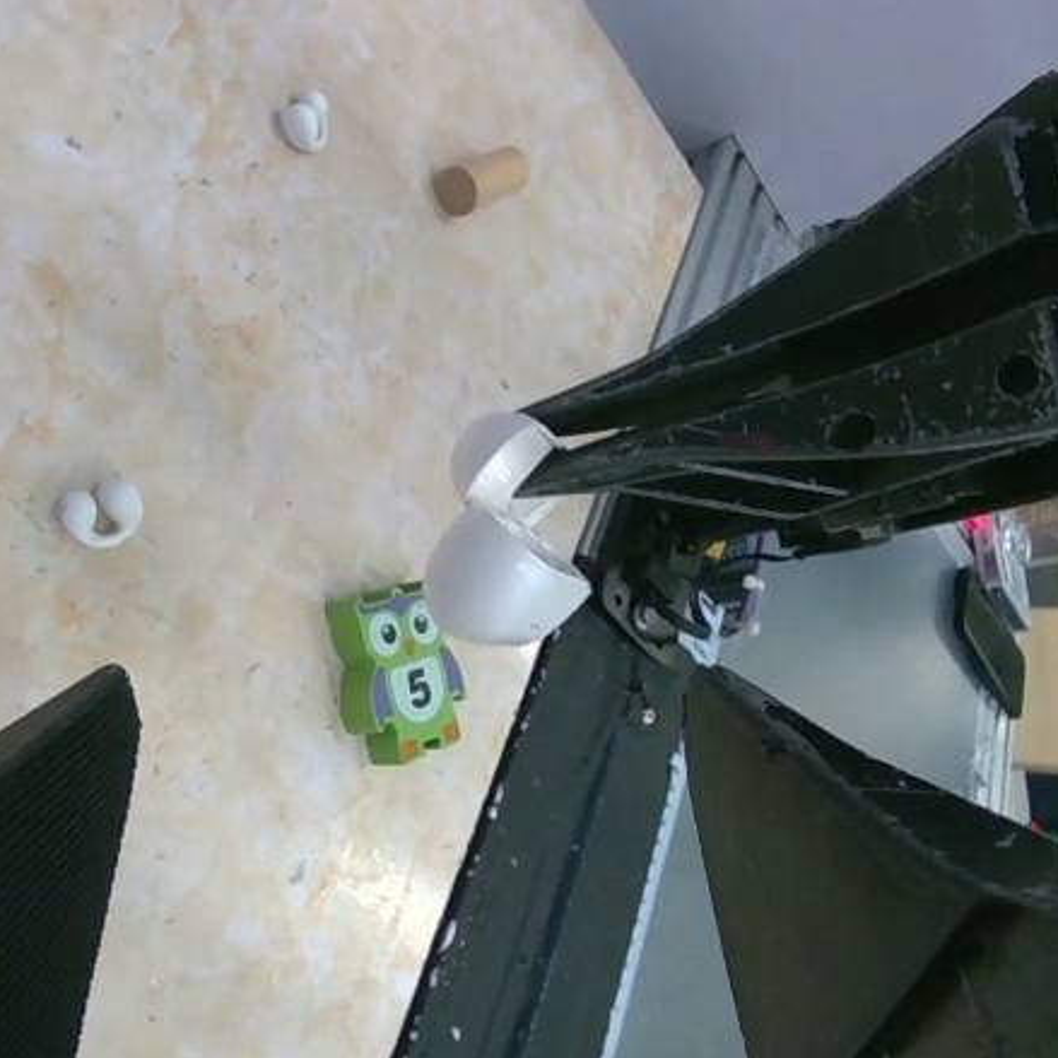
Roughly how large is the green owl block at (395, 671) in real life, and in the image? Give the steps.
True size ≈ 6.9 cm
Endpoints: (377, 592), (417, 759)
Size in the image = sqrt((417 - 377)^2 + (759 - 592)^2) = 172 px
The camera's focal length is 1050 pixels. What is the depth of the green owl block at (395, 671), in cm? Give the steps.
Distance from the camera = focal length * true size / size in the image = 1050 * 6.9 / 172 = 42.1 cm
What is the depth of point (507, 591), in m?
0.21
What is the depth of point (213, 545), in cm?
39.2
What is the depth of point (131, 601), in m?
0.36
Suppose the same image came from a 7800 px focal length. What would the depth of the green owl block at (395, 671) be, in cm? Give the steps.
Distance from the camera = focal length * true size / size in the image = 7800 * 6.9 / 172 = 312.9 cm
